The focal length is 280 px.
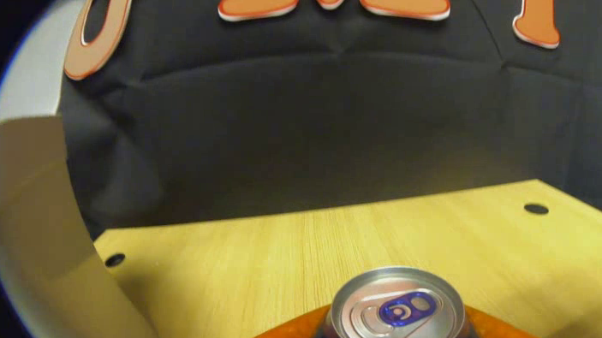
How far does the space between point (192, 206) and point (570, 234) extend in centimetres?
33.7

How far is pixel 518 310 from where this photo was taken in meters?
0.10

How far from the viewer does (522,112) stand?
0.21 m

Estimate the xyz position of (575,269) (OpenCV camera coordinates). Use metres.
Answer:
(0.179, 0.078, 0.103)

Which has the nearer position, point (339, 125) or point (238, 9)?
point (238, 9)

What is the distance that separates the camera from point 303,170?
237mm

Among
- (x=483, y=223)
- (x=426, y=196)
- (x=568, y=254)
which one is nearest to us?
(x=568, y=254)

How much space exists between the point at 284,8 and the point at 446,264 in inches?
9.10

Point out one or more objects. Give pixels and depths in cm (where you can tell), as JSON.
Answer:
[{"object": "light wooden desktop", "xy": [357, 245], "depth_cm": 19.3}, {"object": "pop can", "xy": [396, 334]}]

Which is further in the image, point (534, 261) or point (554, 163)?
point (554, 163)

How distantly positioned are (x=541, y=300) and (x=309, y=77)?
238 millimetres

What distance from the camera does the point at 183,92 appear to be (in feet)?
0.65

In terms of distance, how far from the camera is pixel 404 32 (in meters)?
0.18

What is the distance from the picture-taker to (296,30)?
0.587 feet

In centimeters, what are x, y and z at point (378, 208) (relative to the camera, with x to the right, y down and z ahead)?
(7.0, 4.1, 24.1)

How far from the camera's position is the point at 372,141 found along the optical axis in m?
0.23

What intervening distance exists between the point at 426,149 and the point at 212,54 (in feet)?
0.67

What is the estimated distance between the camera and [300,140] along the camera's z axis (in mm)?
224
